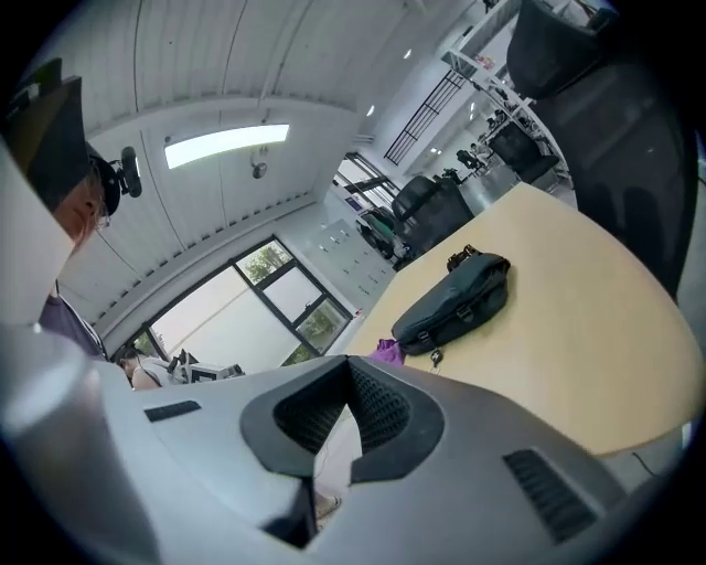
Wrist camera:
Question: What depth would a depth sensor at the camera report for the surface at <372, 126>? Measure in meters. Just the number.
Answer: 4.45

Question: How far off is the surface at <330, 304> from whoever took this picture? Measure in meters. Just the number.
Answer: 3.07

Question: distance from camera to the surface at <416, 358>? Measure in meters. Just the number.
Answer: 0.37

Question: Tell me if the surface at <313, 409> is beyond 0.1 meters from the camera. Reply YES or NO.
Answer: NO

